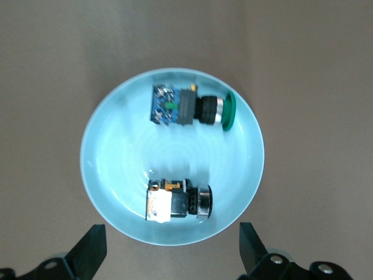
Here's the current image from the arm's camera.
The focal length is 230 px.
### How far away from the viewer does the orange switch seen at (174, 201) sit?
8.9 in.

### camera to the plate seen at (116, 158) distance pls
9.3 in.

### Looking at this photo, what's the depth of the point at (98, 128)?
8.7 in.

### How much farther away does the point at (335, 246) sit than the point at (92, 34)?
3.6 in.

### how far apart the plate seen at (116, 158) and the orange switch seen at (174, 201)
3.0 in.

